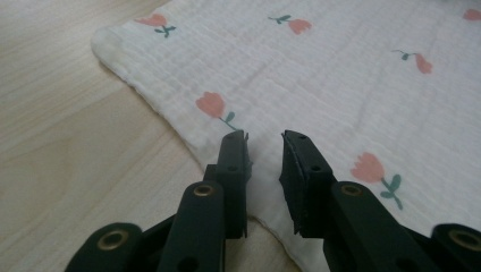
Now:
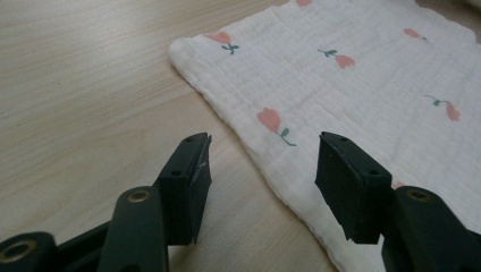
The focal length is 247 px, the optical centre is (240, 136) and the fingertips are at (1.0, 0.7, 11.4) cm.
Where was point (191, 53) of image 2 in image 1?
[118, 42]
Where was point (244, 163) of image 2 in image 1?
[186, 160]
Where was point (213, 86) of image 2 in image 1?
[144, 76]
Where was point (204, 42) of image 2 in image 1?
[134, 28]
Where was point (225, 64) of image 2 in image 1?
[158, 49]
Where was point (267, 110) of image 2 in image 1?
[208, 94]
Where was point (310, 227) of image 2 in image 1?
[262, 222]
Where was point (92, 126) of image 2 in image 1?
[5, 144]
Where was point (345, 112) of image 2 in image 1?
[300, 84]
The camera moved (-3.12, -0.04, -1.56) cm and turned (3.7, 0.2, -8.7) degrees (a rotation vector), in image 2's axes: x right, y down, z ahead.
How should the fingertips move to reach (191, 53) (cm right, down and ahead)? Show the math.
Match in image 1: (118, 42)
Lens distortion: small
Corrected for the turn = (118, 42) rotated by (-3.7, -0.2, 8.7) degrees = (134, 43)
Parallax in x = 134 - 191 = -57 px
Pixels from centre = 134 - 240 = -106 px
Depth = (focal length * move right - pixels from centre * move ahead) / parallax = (247 * (-3.12) - (-106) * (-1.56)) / (-57) = (-770.64 - 165.36) / (-57) = -936 / (-57) = 16.4 cm
Right of the camera = (x - centre x) * depth / focal length = (191 - 240) * 16.4 / 247 = -3.3 cm
Down from the camera = (y - centre y) * depth / focal length = (53 - 136) * 16.4 / 247 = -5.5 cm
Offset = (right, down, depth) - fingertips = (-3.3, -5.5, 16.4) - (1.0, 0.7, 11.4) = (-4.3, -6.2, 5.0) cm
Between the fingers? no
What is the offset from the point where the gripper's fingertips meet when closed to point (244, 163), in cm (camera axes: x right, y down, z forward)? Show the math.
Match in image 1: (186, 160)
Lens distortion: small
Corrected for the turn = (186, 160) rotated by (-3.7, -0.2, 8.7) degrees = (180, 168)
Parallax in x = 180 - 244 = -64 px
Pixels from centre = 180 - 240 = -60 px
Depth = (focal length * move right - pixels from centre * move ahead) / parallax = (247 * (-3.12) - (-60) * (-1.56)) / (-64) = (-770.64 - 93.6) / (-64) = -864.24 / (-64) = 13.5 cm
Right of the camera = (x - centre x) * depth / focal length = (244 - 240) * 13.5 / 247 = 0.2 cm
Down from the camera = (y - centre y) * depth / focal length = (163 - 136) * 13.5 / 247 = 1.5 cm
Offset = (right, down, depth) - fingertips = (0.2, 1.5, 13.5) - (1.0, 0.7, 11.4) = (-0.8, 0.8, 2.1) cm
Between the fingers? no
